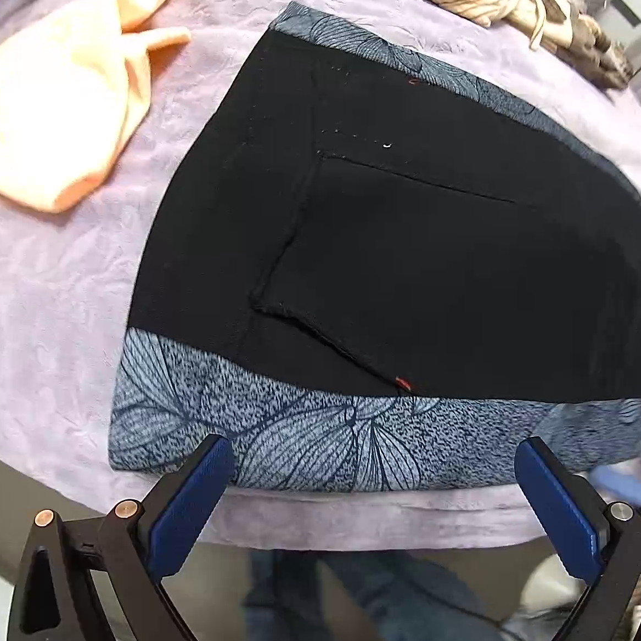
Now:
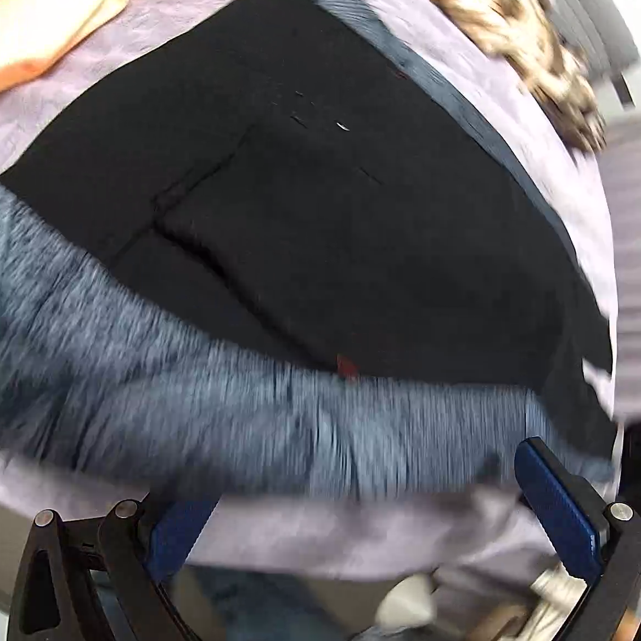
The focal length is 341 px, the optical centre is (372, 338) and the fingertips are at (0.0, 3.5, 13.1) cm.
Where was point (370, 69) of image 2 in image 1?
[392, 86]
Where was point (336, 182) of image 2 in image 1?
[397, 206]
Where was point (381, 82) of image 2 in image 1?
[405, 94]
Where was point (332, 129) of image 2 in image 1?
[381, 154]
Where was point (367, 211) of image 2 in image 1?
[424, 220]
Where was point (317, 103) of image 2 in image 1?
[359, 135]
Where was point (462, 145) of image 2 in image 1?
[499, 125]
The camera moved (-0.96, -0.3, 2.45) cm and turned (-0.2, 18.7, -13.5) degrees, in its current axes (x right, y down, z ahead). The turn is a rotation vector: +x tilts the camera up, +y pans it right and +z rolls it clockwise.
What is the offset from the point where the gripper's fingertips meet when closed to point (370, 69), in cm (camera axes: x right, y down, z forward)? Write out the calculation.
Same point in image 1: (392, 86)
Lens distortion: too large to triangulate
Depth: about 20.4 cm
Right of the camera: about -0.2 cm
Down from the camera: about -20.9 cm
From the fingertips = (right, down, depth) - fingertips = (-0.2, -20.9, 20.4) - (0.0, 3.5, 13.1) = (-0.2, -24.4, 7.3) cm
Would closing now pinch that exact spot? no
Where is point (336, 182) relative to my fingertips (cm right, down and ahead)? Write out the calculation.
Same point in image 1: (397, 206)
Lens distortion: too large to triangulate
Depth: about 17.0 cm
Right of the camera: about -2.0 cm
Down from the camera: about -8.5 cm
From the fingertips = (right, down, depth) - fingertips = (-2.0, -8.5, 17.0) - (0.0, 3.5, 13.1) = (-2.0, -12.0, 3.9) cm
Would closing now pinch that exact spot? no
